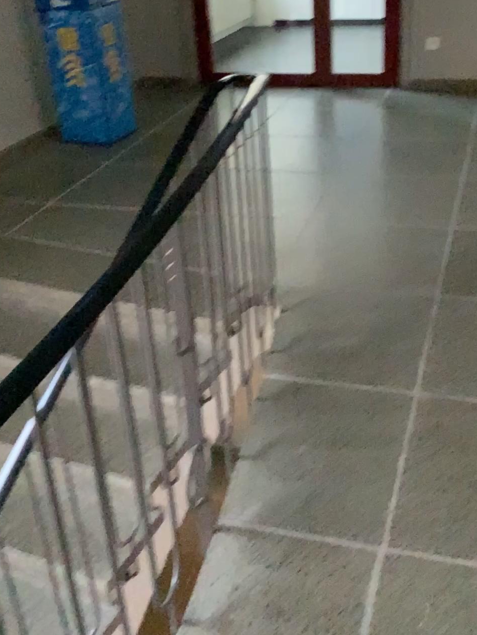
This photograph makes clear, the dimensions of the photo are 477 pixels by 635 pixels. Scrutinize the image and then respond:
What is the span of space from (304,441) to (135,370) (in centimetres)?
81

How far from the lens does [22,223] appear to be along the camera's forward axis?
410 centimetres

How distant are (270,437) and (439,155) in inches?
107

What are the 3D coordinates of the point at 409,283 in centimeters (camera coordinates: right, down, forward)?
(70, -14, 322)

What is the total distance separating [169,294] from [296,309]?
57 cm

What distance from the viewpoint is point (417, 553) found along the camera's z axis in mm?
1996

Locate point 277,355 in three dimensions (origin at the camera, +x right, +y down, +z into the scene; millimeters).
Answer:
(142, 132, 2868)

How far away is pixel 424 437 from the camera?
7.84 ft

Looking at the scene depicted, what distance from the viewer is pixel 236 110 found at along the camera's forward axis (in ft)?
9.19

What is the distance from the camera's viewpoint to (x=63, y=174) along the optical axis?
4682 mm

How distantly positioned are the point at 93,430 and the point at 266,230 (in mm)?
1057

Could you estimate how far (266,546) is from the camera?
2069 mm

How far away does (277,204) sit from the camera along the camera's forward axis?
13.4ft

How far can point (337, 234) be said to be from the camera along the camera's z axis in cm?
368

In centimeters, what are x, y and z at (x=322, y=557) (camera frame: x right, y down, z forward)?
(21, 59, 202)

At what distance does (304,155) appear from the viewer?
4.75 metres
